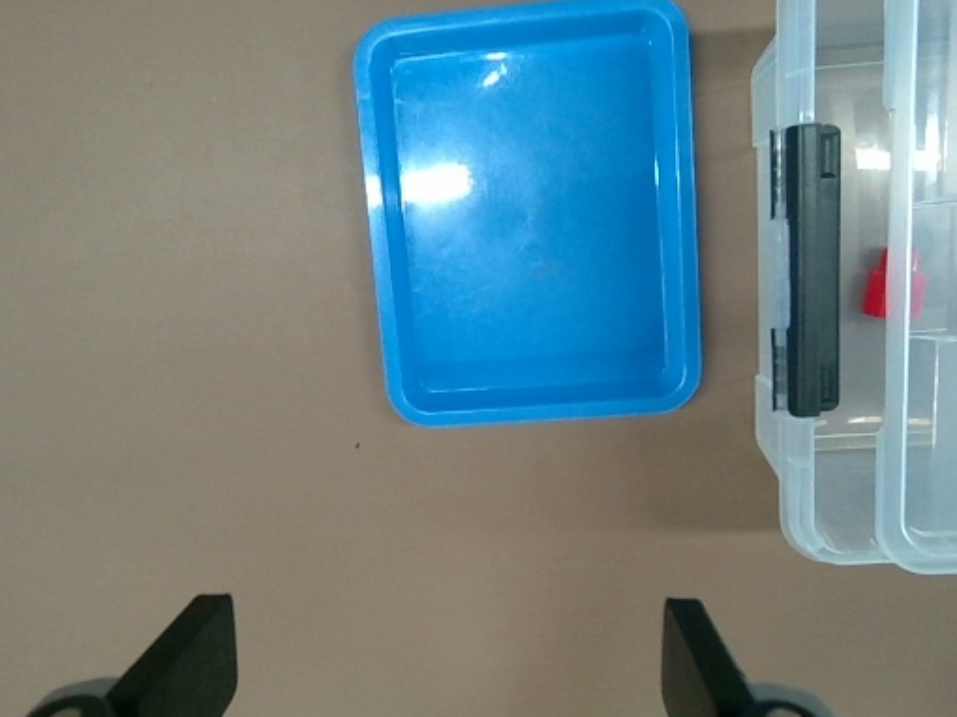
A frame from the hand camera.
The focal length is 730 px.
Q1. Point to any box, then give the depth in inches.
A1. (x=828, y=530), 19 inches

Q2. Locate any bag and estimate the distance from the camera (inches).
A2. I can't tell, because I don't see any bag.

